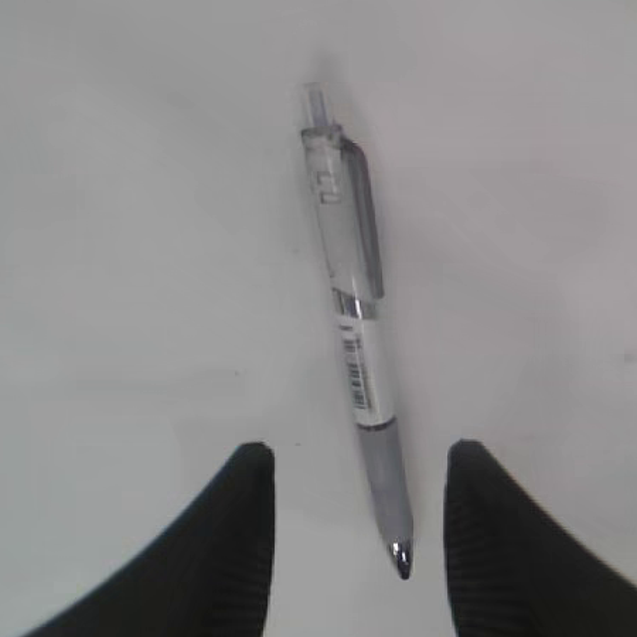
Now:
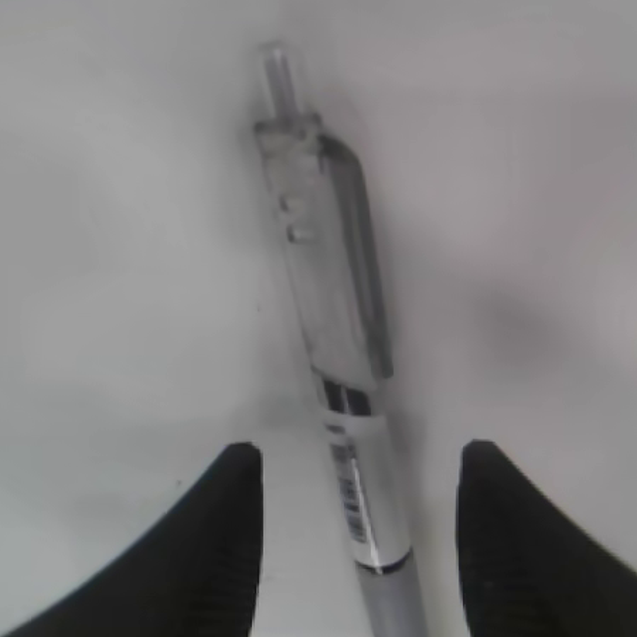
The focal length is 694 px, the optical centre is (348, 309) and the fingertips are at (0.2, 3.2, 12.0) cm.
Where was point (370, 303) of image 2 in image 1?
[370, 247]
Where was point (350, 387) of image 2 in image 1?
[357, 299]
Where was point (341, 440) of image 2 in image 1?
[351, 336]
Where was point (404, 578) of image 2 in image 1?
[389, 436]
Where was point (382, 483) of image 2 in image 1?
[379, 366]
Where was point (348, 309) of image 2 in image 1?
[357, 248]
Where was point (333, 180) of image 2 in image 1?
[349, 166]
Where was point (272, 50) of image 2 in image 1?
[313, 86]
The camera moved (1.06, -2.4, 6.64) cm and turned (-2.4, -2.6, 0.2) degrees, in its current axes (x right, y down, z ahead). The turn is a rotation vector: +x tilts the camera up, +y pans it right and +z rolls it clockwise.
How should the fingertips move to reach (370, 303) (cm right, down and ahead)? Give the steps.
Same point in image 1: (370, 247)
Lens distortion: small
Corrected for the turn = (370, 247) rotated by (2.4, 2.6, -0.2) degrees = (402, 217)
Disparity in y = 217 − 303 = -86 px
Pixels from centre = 217 − 309 = -92 px
Depth = (focal length × move down − pixels from centre × move ahead) / disparity = (694 × (-2.4) − (-92) × 6.64) / (-86) = (-1665.6 − (-610.88)) / (-86) = -1054.72 / (-86) = 12.3 cm
Right of the camera = (x − centre x) × depth / focal length = (370 − 348) × 12.3 / 694 = 0.4 cm
Down from the camera = (y − centre y) × depth / focal length = (303 − 309) × 12.3 / 694 = -0.1 cm
From the fingertips = (right, down, depth) − fingertips = (0.4, -0.1, 12.3) − (0.2, 3.2, 12.0) = (0.2, -3.3, 0.3) cm
Between the fingers? no
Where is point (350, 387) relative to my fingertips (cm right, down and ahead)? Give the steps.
Same point in image 1: (357, 299)
Lens distortion: small
Corrected for the turn = (357, 299) rotated by (2.4, 2.6, -0.2) degrees = (388, 270)
Disparity in y = 270 − 387 = -117 px
Pixels from centre = 270 − 309 = -39 px
Depth = (focal length × move down − pixels from centre × move ahead) / disparity = (694 × (-2.4) − (-39) × 6.64) / (-117) = (-1665.6 − (-258.96)) / (-117) = -1406.64 / (-117) = 12.0 cm
Right of the camera = (x − centre x) × depth / focal length = (350 − 348) × 12.0 / 694 = 0.0 cm
Down from the camera = (y − centre y) × depth / focal length = (387 − 309) × 12.0 / 694 = 1.3 cm
From the fingertips = (right, down, depth) − fingertips = (0.0, 1.3, 12.0) − (0.2, 3.2, 12.0) = (-0.2, -1.9, 0.0) cm
Between the fingers? maybe
